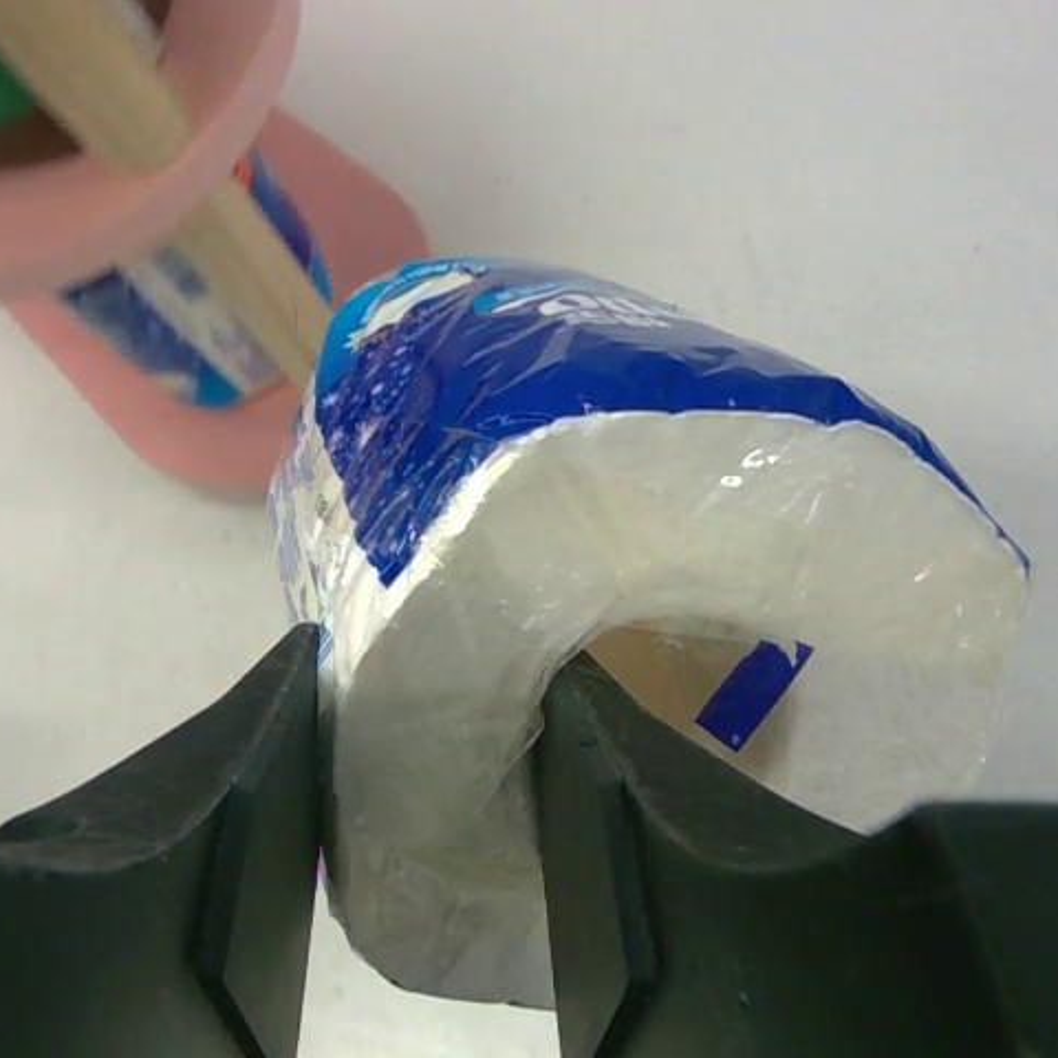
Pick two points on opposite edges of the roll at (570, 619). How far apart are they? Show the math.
Real size ≈ 9.8 cm
Edge pixels: (321, 658), (1020, 550)
Apparent size = sqrt((1020 - 321)^2 + (658 - 550)^2) = 707 px
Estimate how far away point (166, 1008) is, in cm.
6.2
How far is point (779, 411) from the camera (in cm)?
12.2
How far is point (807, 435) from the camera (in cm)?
12.2
